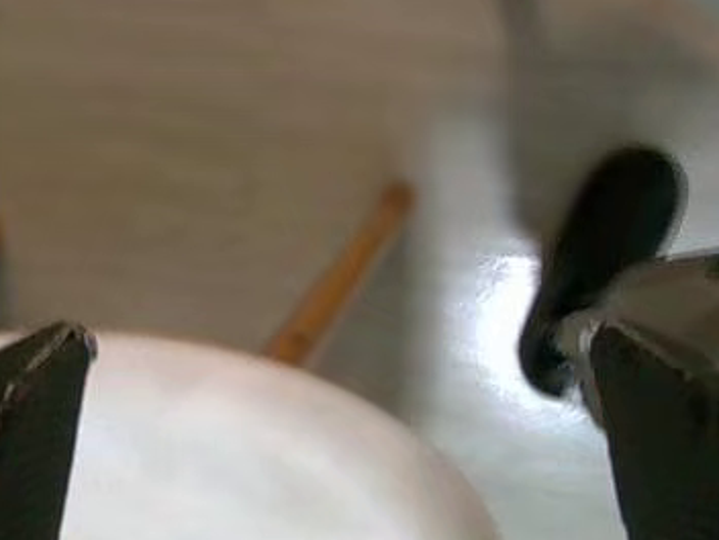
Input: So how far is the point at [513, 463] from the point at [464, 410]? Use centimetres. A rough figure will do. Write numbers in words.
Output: Six centimetres
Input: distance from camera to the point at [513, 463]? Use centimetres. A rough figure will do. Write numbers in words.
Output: Sixty-six centimetres
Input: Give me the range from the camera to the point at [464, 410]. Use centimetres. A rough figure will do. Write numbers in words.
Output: Sixty-five centimetres
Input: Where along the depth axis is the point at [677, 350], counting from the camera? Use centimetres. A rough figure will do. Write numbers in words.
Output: Ten centimetres
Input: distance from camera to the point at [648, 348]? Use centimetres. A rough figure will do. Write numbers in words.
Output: Ten centimetres
